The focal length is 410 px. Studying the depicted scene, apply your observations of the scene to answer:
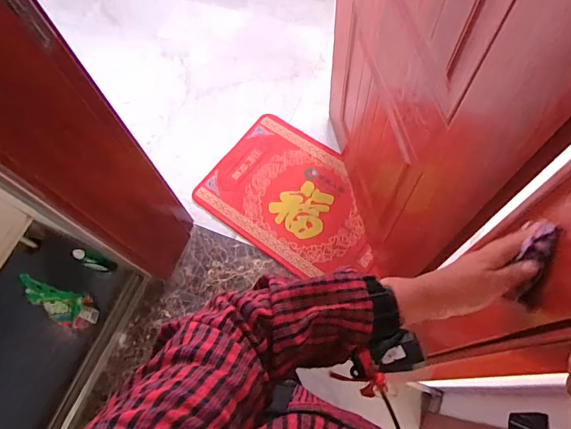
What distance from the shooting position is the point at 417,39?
28.89 inches

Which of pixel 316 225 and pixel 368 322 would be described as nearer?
pixel 368 322

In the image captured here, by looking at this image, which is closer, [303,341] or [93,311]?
[303,341]

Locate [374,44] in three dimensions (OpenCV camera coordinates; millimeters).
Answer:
(207, -397, 956)

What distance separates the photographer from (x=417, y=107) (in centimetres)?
81.1

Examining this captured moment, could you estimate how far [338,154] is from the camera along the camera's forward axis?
1.584 metres

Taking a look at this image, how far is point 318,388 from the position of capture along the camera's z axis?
1.278 m

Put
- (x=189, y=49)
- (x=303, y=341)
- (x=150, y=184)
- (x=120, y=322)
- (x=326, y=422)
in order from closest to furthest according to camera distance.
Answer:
(x=326, y=422), (x=303, y=341), (x=150, y=184), (x=120, y=322), (x=189, y=49)

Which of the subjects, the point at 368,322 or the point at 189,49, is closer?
the point at 368,322

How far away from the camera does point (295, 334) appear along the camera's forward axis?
15.52 inches

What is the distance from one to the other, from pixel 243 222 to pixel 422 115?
33.13 inches

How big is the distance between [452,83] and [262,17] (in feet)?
4.935

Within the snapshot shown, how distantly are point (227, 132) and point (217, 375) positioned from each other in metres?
1.460

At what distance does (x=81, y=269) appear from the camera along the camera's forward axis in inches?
53.08

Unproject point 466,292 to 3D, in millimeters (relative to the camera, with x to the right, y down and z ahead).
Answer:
(188, 81, 429)

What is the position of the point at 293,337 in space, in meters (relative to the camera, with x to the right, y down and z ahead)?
(0.007, 0.118, 0.393)

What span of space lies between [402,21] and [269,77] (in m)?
1.079

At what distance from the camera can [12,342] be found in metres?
1.284

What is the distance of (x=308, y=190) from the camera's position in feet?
5.083

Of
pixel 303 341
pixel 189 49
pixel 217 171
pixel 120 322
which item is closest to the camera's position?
pixel 303 341

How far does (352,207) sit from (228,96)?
710mm

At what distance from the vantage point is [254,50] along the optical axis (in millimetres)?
1861

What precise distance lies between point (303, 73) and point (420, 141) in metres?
1.124
